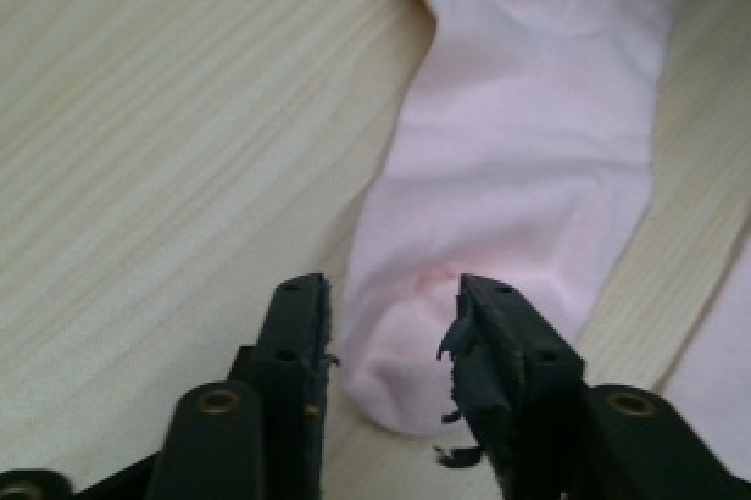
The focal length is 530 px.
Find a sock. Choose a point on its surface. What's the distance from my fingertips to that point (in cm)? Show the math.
Where the fingertips would meet: at (391, 328), depth: about 11.4 cm
Sock: at (508, 191), depth: about 15.4 cm
Forward = object depth - fingertip depth = 15.4 - 11.4 = 4.0 cm
Right of the fingertips: about 3.7 cm
Down from the fingertips: about -3.7 cm
Distance = sqrt(forward^2 + right^2 + down^2) = sqrt(4.0^2 + 3.7^2 + (-3.7)^2) = 6.6 cm
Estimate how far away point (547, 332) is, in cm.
8.2
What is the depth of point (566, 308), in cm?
15.3
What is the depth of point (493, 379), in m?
0.087
